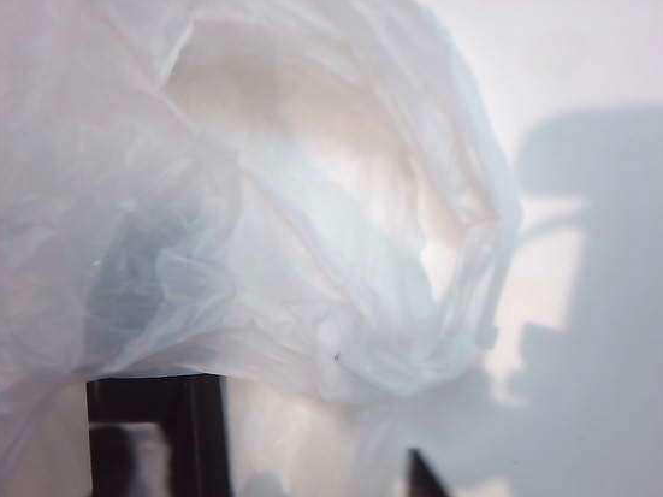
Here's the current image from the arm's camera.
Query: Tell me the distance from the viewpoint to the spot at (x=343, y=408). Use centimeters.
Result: 20.3 centimeters.
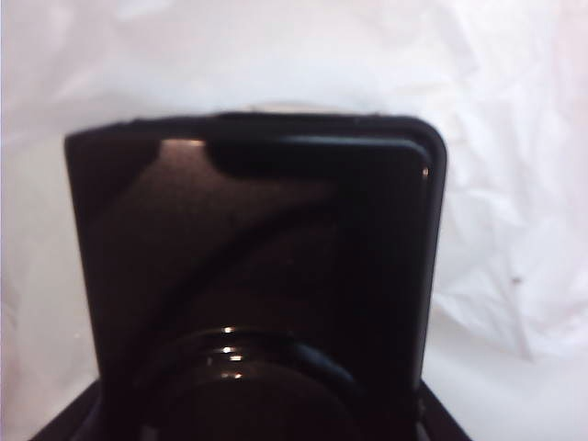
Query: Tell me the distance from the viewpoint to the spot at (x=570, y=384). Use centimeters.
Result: 13.8 centimeters.
